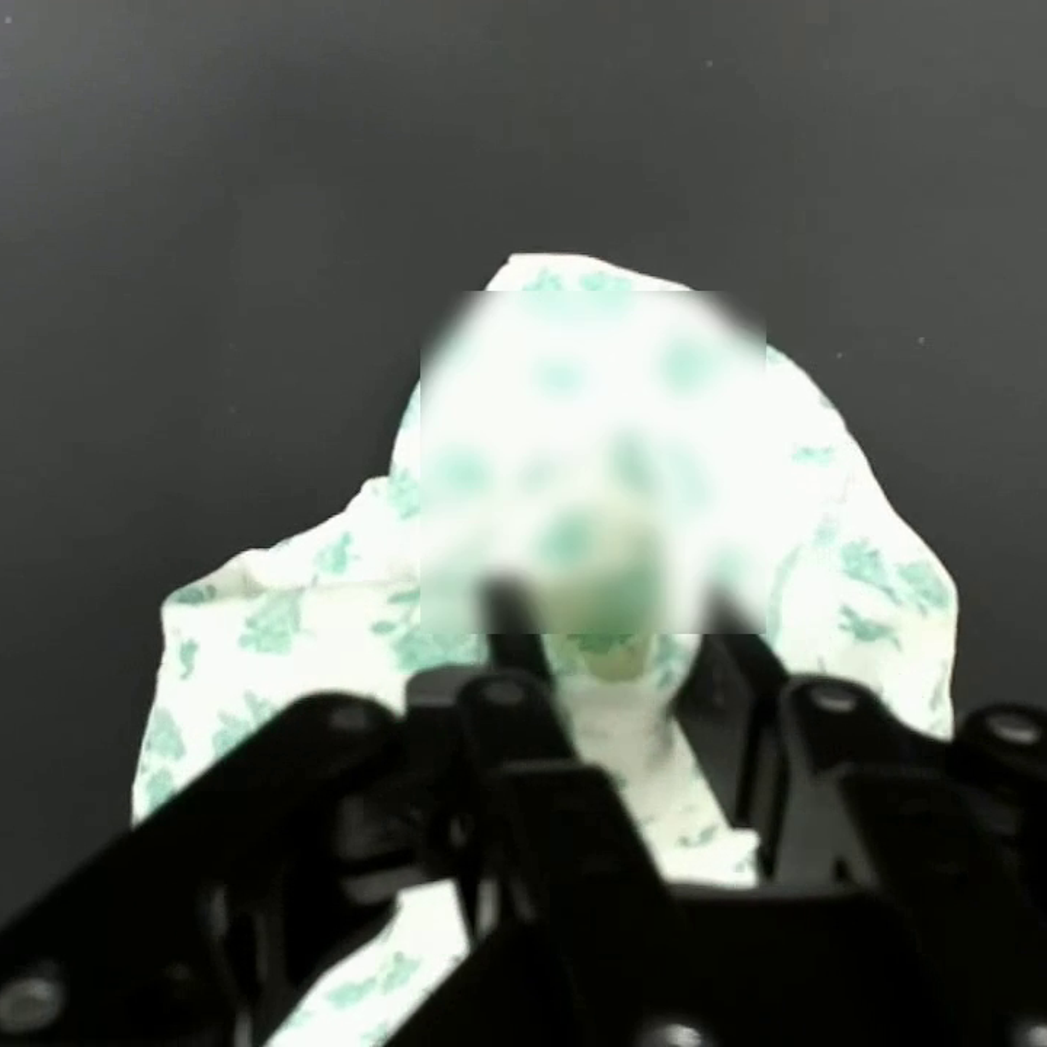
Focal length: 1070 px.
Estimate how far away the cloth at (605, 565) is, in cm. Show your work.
Real span ≈ 14.7 cm
Opposite edges: (304, 531), (955, 606)
Span in the image = sqrt((955 - 304)^2 + (606 - 531)^2) = 655 px
Depth = focal length * real span / span in the image = 1070 * 14.7 / 655 = 24.0 cm
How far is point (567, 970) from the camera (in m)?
0.075
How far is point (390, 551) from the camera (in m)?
0.232
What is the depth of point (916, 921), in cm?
8.4
